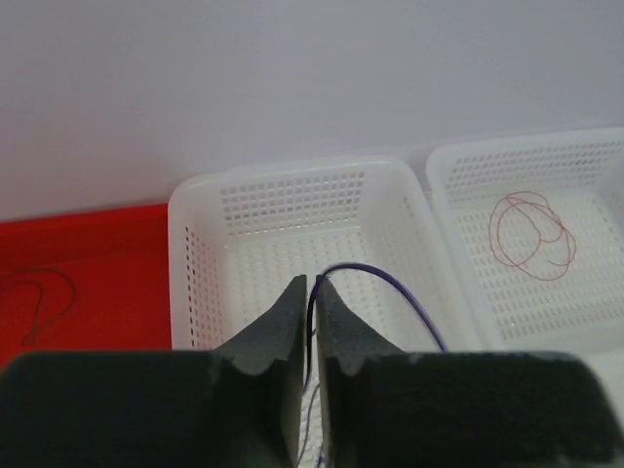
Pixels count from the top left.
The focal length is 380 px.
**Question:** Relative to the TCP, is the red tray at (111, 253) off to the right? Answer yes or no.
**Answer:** No.

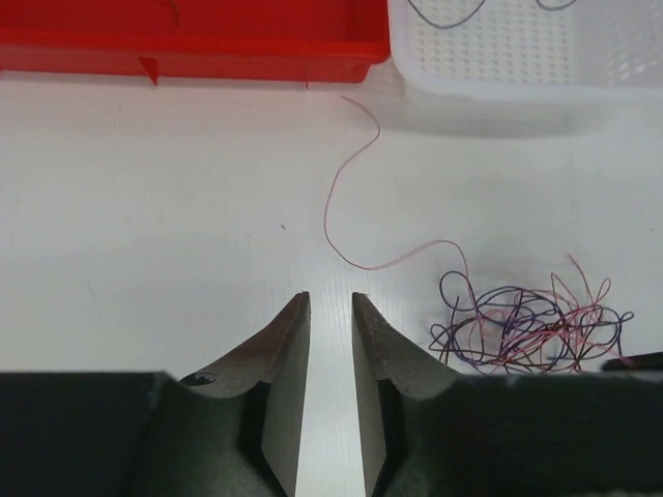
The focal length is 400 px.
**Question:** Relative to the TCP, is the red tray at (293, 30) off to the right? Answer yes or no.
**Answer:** No.

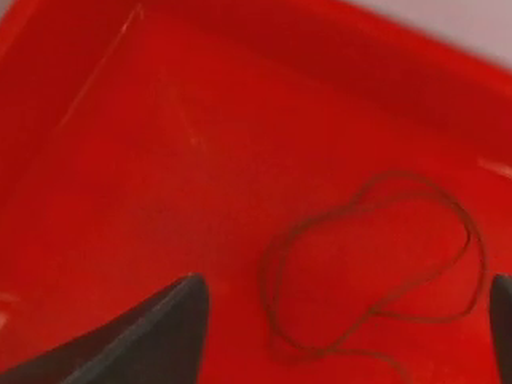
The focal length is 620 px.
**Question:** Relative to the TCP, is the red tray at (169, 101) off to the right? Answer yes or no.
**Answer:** No.

